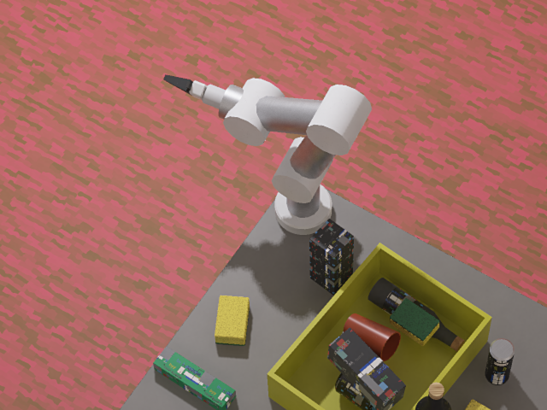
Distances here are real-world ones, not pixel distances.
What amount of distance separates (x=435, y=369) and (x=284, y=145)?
1188 mm

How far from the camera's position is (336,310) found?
3.857 meters

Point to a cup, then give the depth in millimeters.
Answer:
(374, 336), 3739 millimeters

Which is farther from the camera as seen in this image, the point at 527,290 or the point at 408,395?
the point at 527,290

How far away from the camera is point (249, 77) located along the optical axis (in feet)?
16.359

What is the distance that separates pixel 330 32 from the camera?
199.08 inches

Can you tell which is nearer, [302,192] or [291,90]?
[302,192]

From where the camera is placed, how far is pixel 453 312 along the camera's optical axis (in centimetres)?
386.8

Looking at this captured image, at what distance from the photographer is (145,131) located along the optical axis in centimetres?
490.6

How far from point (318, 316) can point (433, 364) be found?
28.4 cm

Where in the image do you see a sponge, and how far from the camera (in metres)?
(414, 322), 3.809 metres

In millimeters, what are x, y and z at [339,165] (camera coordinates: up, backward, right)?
(109, -4834, 182)

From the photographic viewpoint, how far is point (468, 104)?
4.921 m

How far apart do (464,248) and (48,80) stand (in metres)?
1.277

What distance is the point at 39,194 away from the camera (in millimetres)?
4813

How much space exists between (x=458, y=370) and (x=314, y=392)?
12.47 inches

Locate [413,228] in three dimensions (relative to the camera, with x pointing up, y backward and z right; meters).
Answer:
(-0.063, -4.729, 0.375)

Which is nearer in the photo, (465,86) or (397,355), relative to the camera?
(397,355)

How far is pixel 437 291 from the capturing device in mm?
3846
